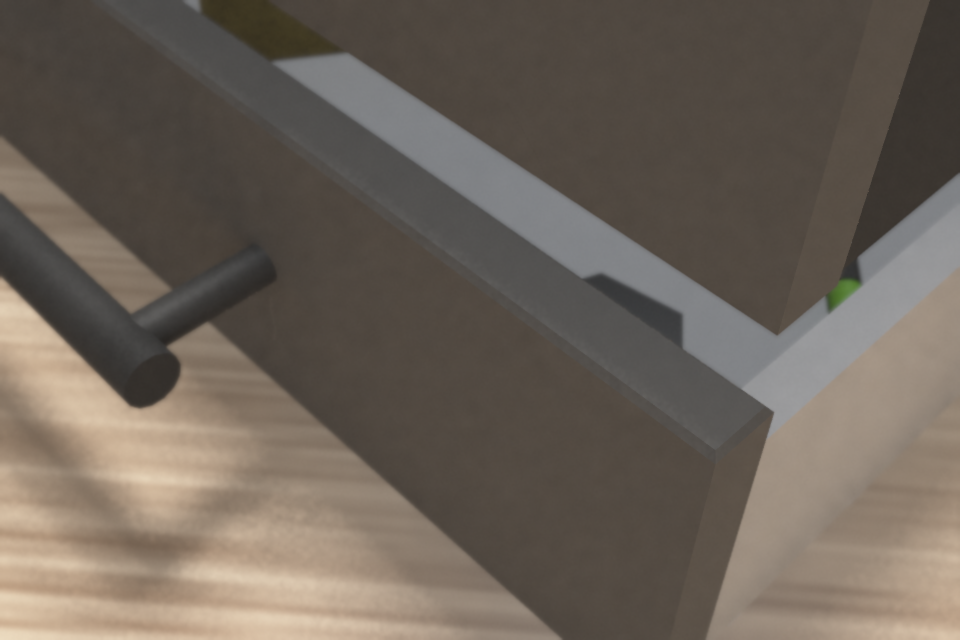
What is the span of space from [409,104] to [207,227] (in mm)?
92

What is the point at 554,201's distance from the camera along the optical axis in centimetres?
28.6

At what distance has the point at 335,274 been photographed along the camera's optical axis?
0.666 feet

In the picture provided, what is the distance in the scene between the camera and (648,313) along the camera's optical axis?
0.238m

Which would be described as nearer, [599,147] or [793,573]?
[599,147]

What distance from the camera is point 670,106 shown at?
0.446ft

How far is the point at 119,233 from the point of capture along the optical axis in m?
0.272

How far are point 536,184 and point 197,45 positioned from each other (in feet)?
0.336

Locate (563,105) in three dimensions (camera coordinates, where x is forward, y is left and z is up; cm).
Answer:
(14.9, -1.0, 2.6)

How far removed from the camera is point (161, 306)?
20.9 cm

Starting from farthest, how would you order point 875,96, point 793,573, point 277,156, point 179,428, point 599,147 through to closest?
point 179,428 > point 793,573 > point 277,156 > point 599,147 > point 875,96

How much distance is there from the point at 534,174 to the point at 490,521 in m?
0.070

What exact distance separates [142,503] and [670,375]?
12.8cm

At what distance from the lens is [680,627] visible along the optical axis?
0.183 metres

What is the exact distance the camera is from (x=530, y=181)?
0.291m

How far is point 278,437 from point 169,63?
84 millimetres

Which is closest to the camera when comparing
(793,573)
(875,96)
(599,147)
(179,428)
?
(875,96)

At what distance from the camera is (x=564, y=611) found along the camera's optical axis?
20.4cm

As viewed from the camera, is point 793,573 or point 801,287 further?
point 793,573

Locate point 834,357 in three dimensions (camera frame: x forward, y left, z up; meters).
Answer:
(0.180, -0.051, -0.005)

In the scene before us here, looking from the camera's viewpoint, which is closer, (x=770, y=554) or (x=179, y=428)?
(x=770, y=554)

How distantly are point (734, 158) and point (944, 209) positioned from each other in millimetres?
174

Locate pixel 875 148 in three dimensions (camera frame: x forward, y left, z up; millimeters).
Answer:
(132, -42, 18)
